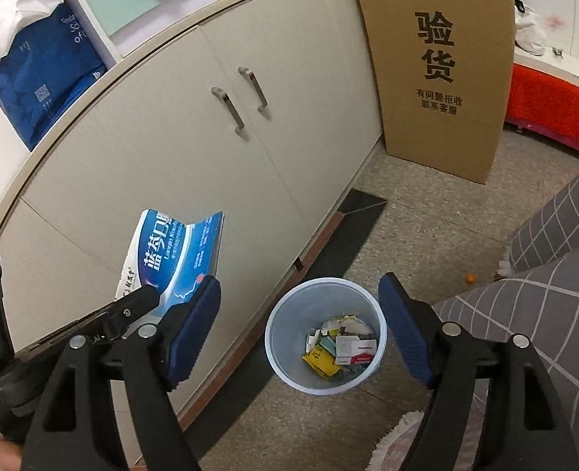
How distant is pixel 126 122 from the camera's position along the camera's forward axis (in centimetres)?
30.7

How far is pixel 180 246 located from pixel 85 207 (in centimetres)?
24.2

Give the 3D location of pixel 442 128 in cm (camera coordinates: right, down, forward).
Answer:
(51.4, -35.0, 72.2)

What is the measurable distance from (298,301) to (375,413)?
39.8 centimetres

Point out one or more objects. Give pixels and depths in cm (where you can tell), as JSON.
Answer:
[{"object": "cream cabinet", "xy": [230, 168], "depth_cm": 49.7}, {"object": "waste bin", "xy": [326, 337], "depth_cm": 67.6}, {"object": "slipper", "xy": [401, 446]}, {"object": "grey checked cover", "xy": [563, 288]}, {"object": "tall cardboard box", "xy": [439, 61], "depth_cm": 53.1}, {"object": "red bench", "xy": [563, 108]}]

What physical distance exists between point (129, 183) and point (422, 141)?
91.3cm

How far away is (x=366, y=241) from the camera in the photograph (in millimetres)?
853

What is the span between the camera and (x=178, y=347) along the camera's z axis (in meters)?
0.07

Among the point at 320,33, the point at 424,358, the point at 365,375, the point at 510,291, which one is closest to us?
the point at 424,358

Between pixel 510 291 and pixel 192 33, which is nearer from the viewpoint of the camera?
pixel 510 291

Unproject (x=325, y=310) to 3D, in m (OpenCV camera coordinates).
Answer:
(0.093, 0.199, 0.674)

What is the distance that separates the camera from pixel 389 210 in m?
0.88

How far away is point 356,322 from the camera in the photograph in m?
0.67

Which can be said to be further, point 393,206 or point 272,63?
point 393,206

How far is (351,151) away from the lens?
0.83m

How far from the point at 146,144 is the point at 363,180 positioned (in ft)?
2.68

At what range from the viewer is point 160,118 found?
0.34 metres

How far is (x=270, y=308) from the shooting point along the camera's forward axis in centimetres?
82.8
